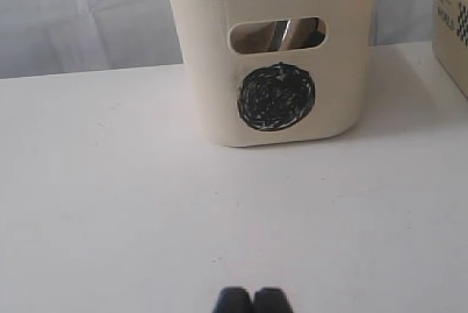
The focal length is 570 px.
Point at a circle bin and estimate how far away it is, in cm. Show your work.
Position in the image: (296, 94)
Edge pixels: (180, 45), (370, 25)
Apparent size = sqrt((370 - 180)^2 + (45 - 25)^2) = 191 px
Actual size: about 17.6 cm
Distance from the camera = focal length * actual size / apparent size = 570 * 17.6 / 191 = 52.5 cm
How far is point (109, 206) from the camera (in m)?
0.51
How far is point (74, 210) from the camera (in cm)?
50.4
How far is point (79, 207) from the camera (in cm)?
50.7
